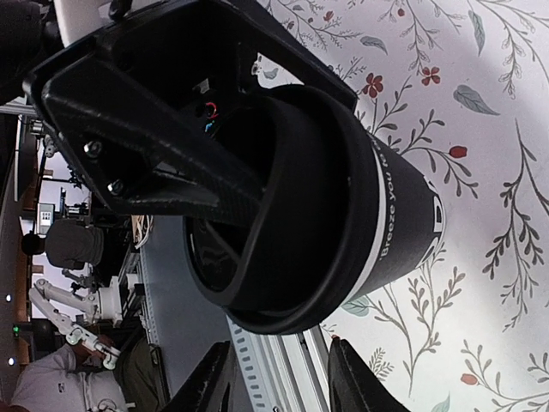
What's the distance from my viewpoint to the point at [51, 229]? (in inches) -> 81.3 inches
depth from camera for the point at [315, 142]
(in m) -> 0.074 metres
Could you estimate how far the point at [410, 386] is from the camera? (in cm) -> 15.0 centimetres
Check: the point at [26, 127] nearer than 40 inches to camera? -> Yes
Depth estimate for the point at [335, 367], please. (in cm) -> 8.2 centimetres
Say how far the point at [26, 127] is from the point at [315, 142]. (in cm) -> 91.4 centimetres
